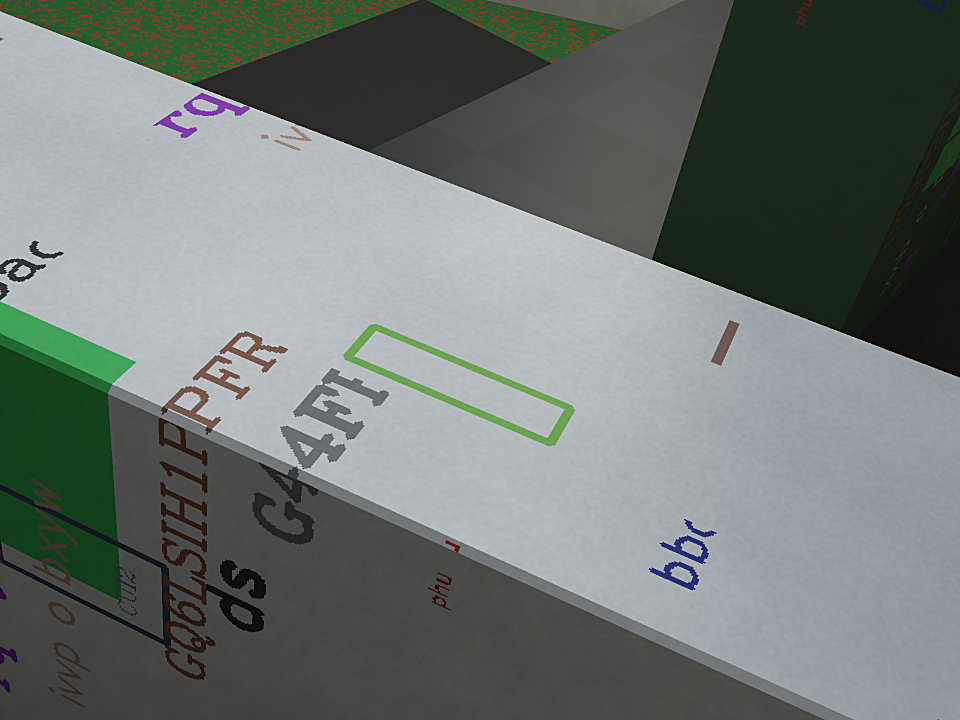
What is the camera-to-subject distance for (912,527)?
13.0 centimetres

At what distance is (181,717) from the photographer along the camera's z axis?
0.162 meters

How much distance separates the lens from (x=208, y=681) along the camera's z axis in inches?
6.02

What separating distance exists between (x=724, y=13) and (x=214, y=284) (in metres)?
0.372

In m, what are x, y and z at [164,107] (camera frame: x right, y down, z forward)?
(-0.046, -0.037, 0.170)

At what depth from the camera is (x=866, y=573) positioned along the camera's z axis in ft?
0.404

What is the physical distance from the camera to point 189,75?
2182 mm

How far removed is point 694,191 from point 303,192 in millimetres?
157

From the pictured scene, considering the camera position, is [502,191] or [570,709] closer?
[570,709]

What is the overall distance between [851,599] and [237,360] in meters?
0.072

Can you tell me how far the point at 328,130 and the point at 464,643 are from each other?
165.5 cm

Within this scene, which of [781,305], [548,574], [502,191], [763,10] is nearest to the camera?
[548,574]

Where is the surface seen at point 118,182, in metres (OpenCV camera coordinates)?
(-0.048, -0.024, 0.155)

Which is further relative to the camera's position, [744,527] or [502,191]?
[502,191]

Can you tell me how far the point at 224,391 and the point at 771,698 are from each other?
0.214 feet

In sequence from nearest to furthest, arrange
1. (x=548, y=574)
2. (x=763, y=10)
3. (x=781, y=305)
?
(x=548, y=574) < (x=763, y=10) < (x=781, y=305)

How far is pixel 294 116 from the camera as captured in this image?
1738 mm

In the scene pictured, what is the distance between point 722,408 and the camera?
14.0 cm

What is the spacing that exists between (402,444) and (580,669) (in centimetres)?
3.0

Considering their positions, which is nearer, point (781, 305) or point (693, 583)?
point (693, 583)

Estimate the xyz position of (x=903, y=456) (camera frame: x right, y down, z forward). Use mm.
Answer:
(50, 11, 138)

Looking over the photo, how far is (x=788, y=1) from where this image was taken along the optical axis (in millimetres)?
257

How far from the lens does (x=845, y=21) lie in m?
0.251
